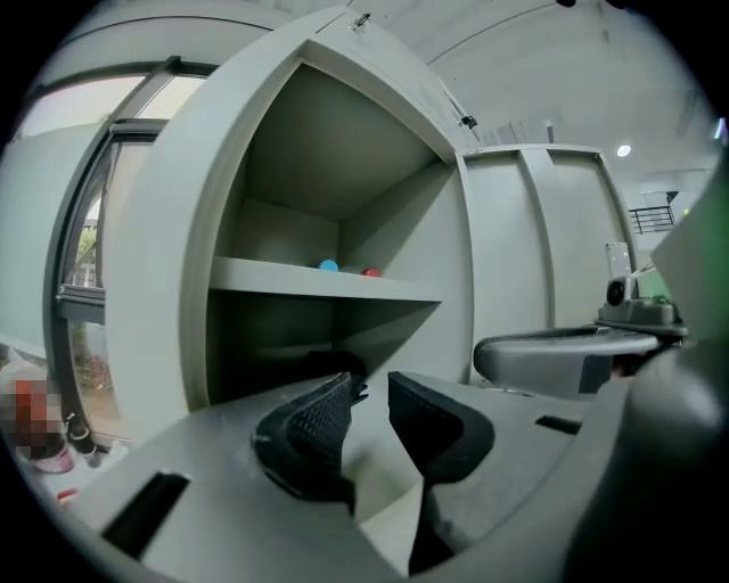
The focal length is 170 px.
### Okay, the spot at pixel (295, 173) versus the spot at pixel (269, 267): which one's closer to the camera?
The spot at pixel (269, 267)

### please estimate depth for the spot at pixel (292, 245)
44.3 centimetres

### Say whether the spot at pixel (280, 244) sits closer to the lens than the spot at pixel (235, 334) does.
No

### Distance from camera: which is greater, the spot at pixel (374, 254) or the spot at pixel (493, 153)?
The spot at pixel (374, 254)

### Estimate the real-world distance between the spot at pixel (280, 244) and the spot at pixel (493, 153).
48.9 centimetres

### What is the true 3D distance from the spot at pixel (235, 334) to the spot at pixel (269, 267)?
37.2 centimetres

